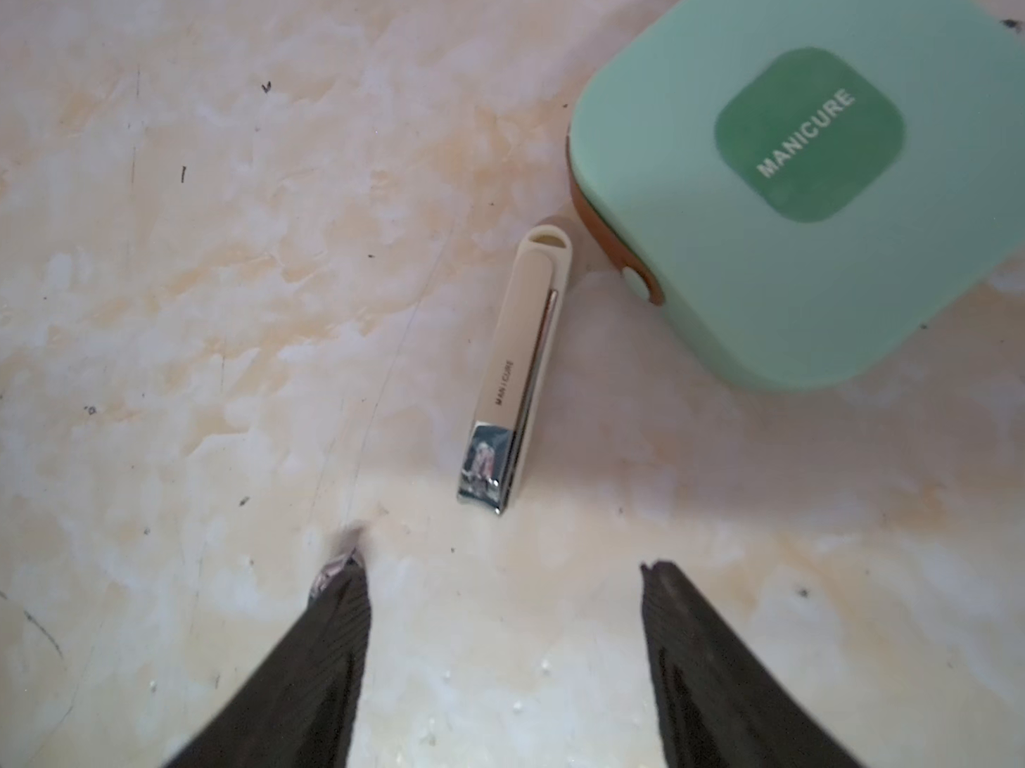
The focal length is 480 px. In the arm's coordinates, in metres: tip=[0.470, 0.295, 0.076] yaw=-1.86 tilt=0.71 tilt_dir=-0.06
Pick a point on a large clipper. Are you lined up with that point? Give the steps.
Large clipper: at (514, 370)
Where the gripper would land if lowered straight down: (534, 552)
Offset right in the picture ≈ -0.006 m
Offset up in the picture ≈ 0.054 m
Picture right, in the arm's axes = (cos(yaw), sin(yaw)) = (cos(-1.86), sin(-1.86)) = (-0.285, -0.958)
Picture up, in the arm's axes = (-sin(yaw), cos(yaw)) = (0.958, -0.285)
Move = offset right · picture right + offset up · picture up = -0.006 · (-0.285, -0.958) + 0.054 · (0.958, -0.285) = (0.053, -0.010) m
Goal = tip + move = (0.470, 0.295) + (0.053, -0.010) = (0.523, 0.285) m
Distance to move = √(0.053² + (-0.010)²) = 0.054 m
Lined up (within 0.02 m)? 0.054 ≥ 0.02, so no
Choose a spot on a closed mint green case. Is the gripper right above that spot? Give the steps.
Closed mint green case: at (835, 152)
Where the gripper would land if lowered straight down: (534, 552)
Offset right in the picture ≈ 0.088 m
Offset up in the picture ≈ 0.105 m
Picture right, in the arm's axes = (cos(yaw), sin(yaw)) = (cos(-1.86), sin(-1.86)) = (-0.285, -0.958)
Picture up, in the arm's axes = (-sin(yaw), cos(yaw)) = (0.958, -0.285)
Move = offset right · picture right + offset up · picture up = 0.088 · (-0.285, -0.958) + 0.105 · (0.958, -0.285) = (0.076, -0.114) m
Goal = tip + move = (0.470, 0.295) + (0.076, -0.114) = (0.546, 0.181) m
Distance to move = √(0.076² + (-0.114)²) = 0.137 m
Lined up (within 0.02 m)? 0.137 ≥ 0.02, so no
